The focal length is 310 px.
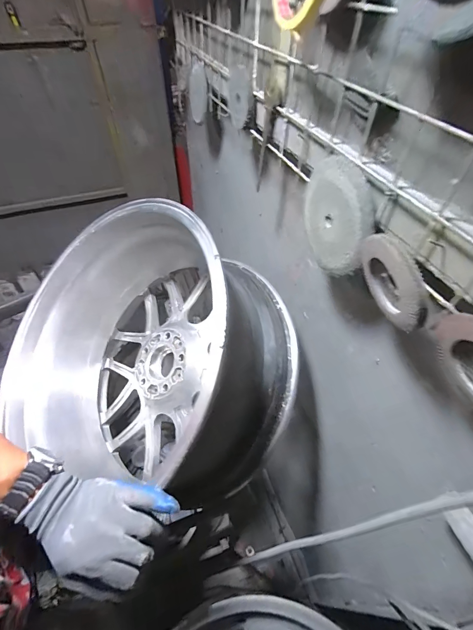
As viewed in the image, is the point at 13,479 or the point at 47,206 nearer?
the point at 13,479

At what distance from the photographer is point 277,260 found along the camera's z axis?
67.3 centimetres

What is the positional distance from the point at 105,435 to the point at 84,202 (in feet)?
3.60

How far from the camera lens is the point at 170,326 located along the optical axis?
63.5 centimetres

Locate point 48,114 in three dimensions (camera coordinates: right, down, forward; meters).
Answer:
(-0.778, -0.829, 1.266)

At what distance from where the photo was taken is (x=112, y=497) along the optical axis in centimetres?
32.8

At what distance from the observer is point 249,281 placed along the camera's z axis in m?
0.59

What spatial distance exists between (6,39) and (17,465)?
1298mm

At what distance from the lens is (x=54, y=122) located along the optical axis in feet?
4.31

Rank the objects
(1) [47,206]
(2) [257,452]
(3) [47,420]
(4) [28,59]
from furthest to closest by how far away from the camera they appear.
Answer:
(1) [47,206] > (4) [28,59] > (3) [47,420] > (2) [257,452]

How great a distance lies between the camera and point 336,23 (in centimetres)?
29.3

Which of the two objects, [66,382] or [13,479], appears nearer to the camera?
[13,479]

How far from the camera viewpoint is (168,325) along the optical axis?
0.65 metres

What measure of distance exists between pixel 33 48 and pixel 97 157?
570 millimetres

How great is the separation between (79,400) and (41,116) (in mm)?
1270

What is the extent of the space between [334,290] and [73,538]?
1.473 ft

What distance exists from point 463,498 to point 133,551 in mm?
311

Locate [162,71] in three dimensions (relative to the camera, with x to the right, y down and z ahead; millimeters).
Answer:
(-280, -923, 1161)

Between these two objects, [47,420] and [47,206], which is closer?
[47,420]

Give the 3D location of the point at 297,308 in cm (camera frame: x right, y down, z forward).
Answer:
(12.2, -1.4, 60.9)

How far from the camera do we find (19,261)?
140.9 cm

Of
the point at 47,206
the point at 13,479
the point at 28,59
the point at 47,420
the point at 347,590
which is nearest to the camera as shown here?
the point at 13,479

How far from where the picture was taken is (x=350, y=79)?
291 mm
